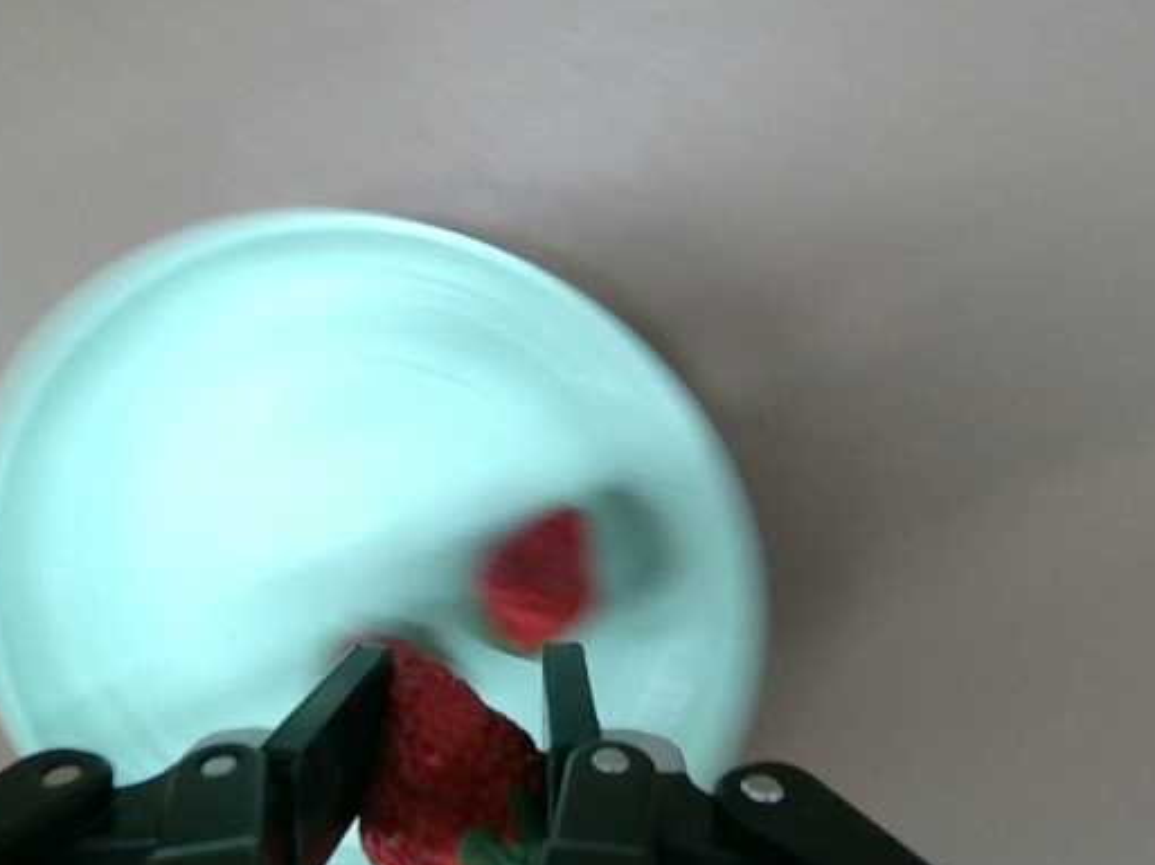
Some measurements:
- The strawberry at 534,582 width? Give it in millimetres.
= 30
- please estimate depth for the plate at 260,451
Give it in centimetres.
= 22.9
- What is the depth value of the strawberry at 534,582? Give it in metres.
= 0.210
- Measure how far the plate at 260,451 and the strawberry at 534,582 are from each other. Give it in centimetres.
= 8.0
